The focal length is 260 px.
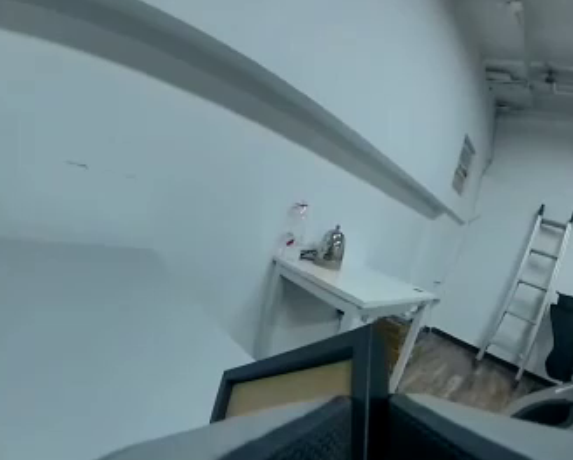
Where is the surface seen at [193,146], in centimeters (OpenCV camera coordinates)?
(-35.0, -30.9, 100.6)

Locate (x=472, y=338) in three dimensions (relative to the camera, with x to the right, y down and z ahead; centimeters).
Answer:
(221.2, 130.3, 247.3)

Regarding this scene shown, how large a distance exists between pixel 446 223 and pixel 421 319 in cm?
162.6

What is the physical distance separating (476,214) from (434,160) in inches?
61.22

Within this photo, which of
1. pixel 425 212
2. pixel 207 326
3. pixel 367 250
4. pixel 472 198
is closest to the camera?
pixel 207 326

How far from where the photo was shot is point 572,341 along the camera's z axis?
142.4cm

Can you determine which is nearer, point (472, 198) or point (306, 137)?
point (306, 137)

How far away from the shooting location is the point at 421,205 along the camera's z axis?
2.154 metres

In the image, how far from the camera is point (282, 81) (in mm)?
997

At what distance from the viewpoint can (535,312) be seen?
1943 mm

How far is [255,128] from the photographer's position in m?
1.133

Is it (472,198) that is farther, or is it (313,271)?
(472,198)

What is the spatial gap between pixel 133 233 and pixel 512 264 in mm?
3419

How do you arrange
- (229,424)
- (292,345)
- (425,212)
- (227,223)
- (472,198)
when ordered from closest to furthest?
(229,424) → (227,223) → (292,345) → (425,212) → (472,198)

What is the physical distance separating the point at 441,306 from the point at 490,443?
139.05 inches

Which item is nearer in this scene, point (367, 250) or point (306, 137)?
point (306, 137)

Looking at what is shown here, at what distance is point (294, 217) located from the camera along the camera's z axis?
1362 millimetres

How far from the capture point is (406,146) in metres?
1.563

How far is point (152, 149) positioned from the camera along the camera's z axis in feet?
3.040

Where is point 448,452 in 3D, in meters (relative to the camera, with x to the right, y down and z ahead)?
(0.042, 0.064, 0.049)

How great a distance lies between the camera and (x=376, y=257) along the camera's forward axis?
1918 mm

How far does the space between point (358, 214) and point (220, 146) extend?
3.161ft

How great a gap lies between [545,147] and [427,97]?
2184 mm
